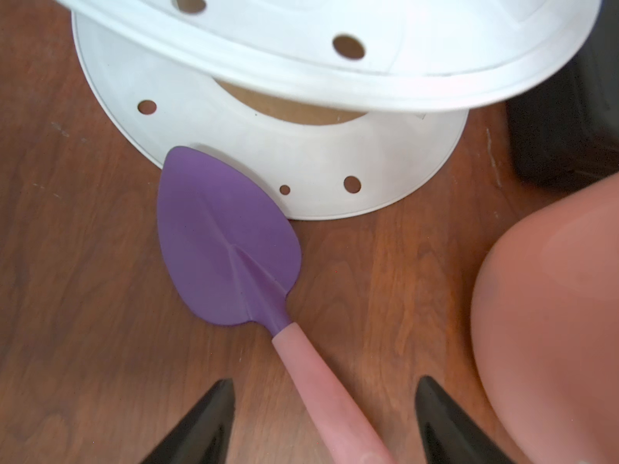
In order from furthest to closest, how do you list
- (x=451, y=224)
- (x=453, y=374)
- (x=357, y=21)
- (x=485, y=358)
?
(x=451, y=224)
(x=453, y=374)
(x=485, y=358)
(x=357, y=21)

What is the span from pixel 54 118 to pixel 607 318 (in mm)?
289

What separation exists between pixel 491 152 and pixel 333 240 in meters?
0.158

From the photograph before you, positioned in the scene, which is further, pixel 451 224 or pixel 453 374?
pixel 451 224

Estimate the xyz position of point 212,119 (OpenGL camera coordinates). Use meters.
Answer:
(-0.064, 0.070, -0.180)

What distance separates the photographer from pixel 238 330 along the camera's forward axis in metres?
0.151

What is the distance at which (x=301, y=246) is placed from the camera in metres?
0.169

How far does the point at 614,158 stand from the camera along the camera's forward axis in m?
0.153

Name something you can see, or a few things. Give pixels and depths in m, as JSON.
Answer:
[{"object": "white spool", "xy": [302, 161], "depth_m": 0.182}]

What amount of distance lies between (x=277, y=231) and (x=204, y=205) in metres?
0.047

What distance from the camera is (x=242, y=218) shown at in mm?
166

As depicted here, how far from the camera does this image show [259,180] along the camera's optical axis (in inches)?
6.86

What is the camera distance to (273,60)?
0.267 feet

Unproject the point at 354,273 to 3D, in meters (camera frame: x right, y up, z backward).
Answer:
(0.030, -0.026, -0.170)

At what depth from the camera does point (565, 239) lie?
10.9cm

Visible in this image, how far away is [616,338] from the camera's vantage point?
84mm

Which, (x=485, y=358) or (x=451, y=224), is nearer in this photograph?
(x=485, y=358)

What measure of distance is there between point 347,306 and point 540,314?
97 millimetres
